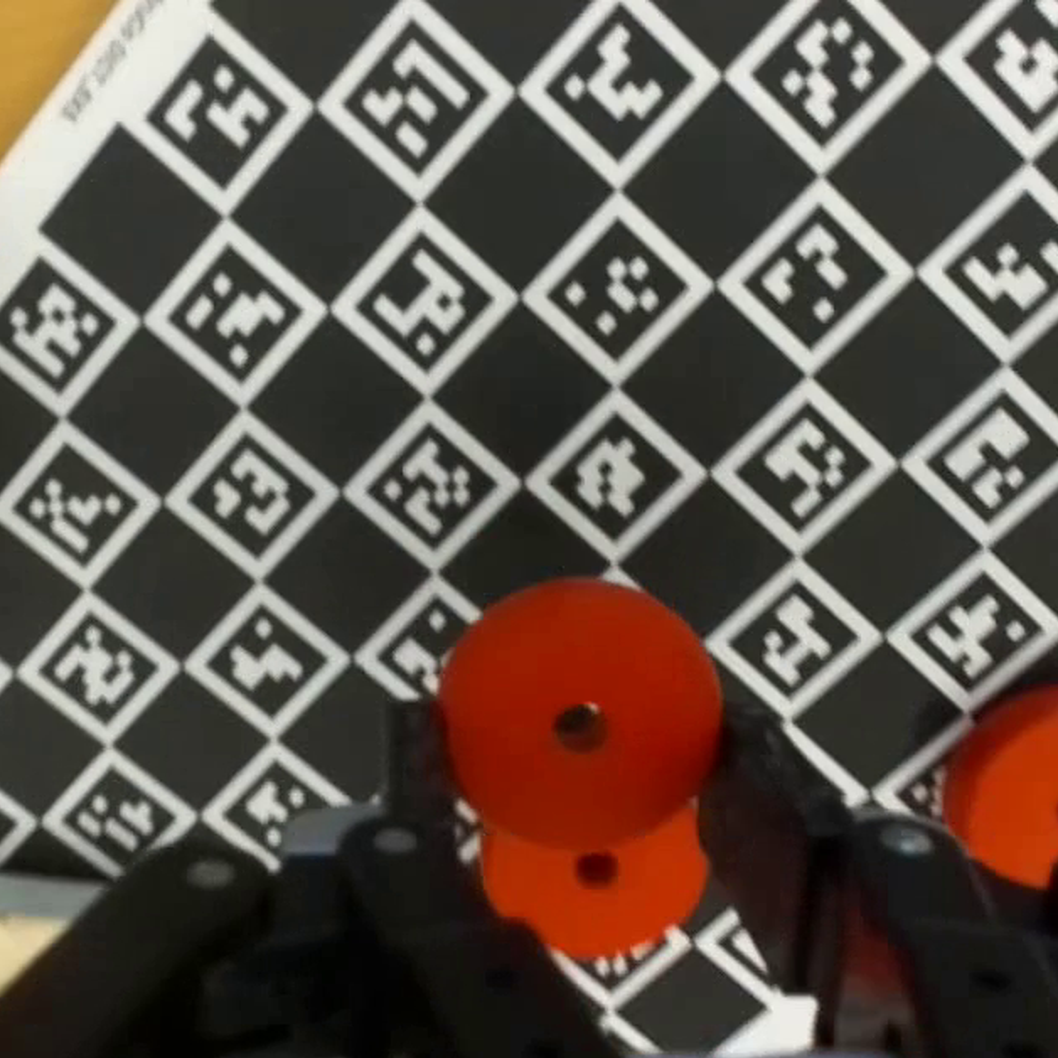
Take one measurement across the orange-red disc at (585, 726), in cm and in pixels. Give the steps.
Real span ≈ 3.6 cm
Opposite edges: (549, 582), (615, 845)
Apparent span = sqrt((615 - 549)^2 + (845 - 582)^2) = 271 px
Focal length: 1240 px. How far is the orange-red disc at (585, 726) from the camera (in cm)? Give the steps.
Distance = focal length * real span / apparent span = 1240 * 3.6 / 271 = 16.5 cm
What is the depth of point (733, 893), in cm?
15.6
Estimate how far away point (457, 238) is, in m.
0.180
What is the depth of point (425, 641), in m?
0.201
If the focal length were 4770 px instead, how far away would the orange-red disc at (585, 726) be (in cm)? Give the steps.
Distance = focal length * real span / apparent span = 4770 * 3.6 / 271 = 63.4 cm
